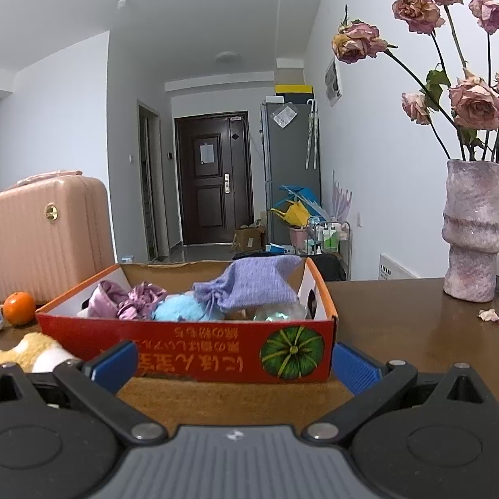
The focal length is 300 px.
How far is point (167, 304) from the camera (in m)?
0.347
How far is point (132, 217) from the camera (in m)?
3.103
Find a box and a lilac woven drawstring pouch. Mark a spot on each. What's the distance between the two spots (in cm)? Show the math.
Box: pixel (229, 350), depth ≈ 26.9 cm
Lilac woven drawstring pouch: pixel (254, 281), depth ≈ 31.2 cm
Difference across the image ≈ 6.7 cm
Depth difference = 31.2 - 26.9 = 4.3 cm
Distance = √(difference across the image² + depth difference²) = √(6.7² + 4.3²) = 8.0 cm
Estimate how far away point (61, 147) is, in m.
2.424
